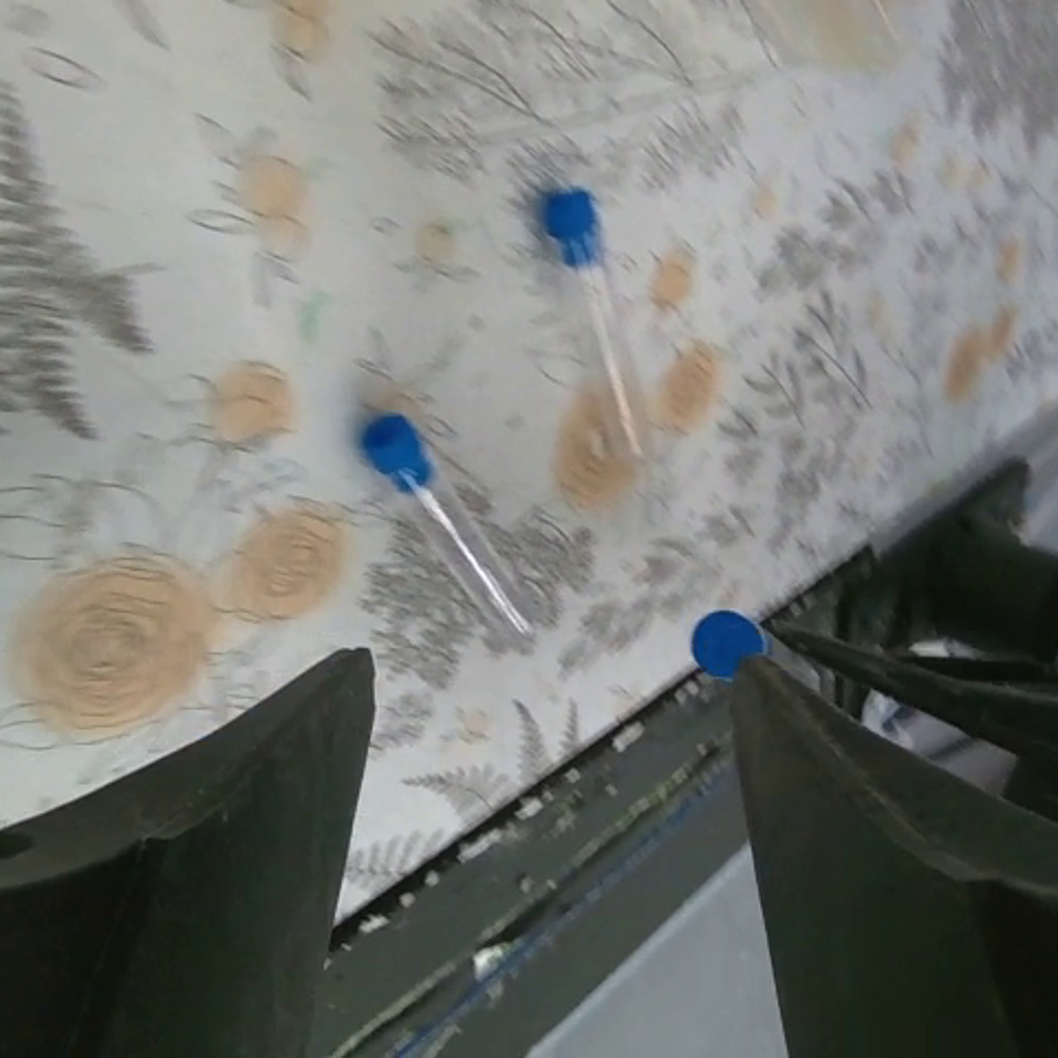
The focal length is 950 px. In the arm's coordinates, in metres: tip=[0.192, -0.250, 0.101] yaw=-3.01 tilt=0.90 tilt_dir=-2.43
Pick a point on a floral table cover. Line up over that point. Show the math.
Floral table cover: pixel (51, 241)
Going straight down, the gripper lands at: (247, 502)
Error right in the picture ≈ -0.030 m
Error up in the picture ≈ 0.058 m
Picture right, in the arm's axes = (cos(yaw), sin(yaw)) = (cos(-3.01), sin(-3.01)) = (-0.991, -0.131)
Picture up, in the arm's axes = (-sin(yaw), cos(yaw)) = (0.131, -0.991)
Move = error right × picture right + error up × picture up = -0.030 × (-0.991, -0.131) + 0.058 × (0.131, -0.991) = (0.037, -0.054) m
Target = tip + move = (0.192, -0.250) + (0.037, -0.054) = (0.229, -0.304) m
Length of the move = √(0.037² + (-0.054)²) = 0.065 m
Lined up before moving (within 0.02 m)? 0.065 ≥ 0.02, so no
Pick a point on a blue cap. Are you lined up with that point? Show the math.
Blue cap: pixel (571, 221)
Going straight down, the gripper lands at: (247, 502)
Error right in the picture ≈ 0.090 m
Error up in the picture ≈ 0.054 m
Picture right, in the arm's axes = (cos(yaw), sin(yaw)) = (cos(-3.01), sin(-3.01)) = (-0.991, -0.131)
Picture up, in the arm's axes = (-sin(yaw), cos(yaw)) = (0.131, -0.991)
Move = error right × picture right + error up × picture up = 0.090 × (-0.991, -0.131) + 0.054 × (0.131, -0.991) = (-0.082, -0.065) m
Target = tip + move = (0.192, -0.250) + (-0.082, -0.065) = (0.110, -0.315) m
Length of the move = √((-0.082)² + (-0.065)²) = 0.105 m
Lined up (within 0.02 m)? 0.105 ≥ 0.02, so no
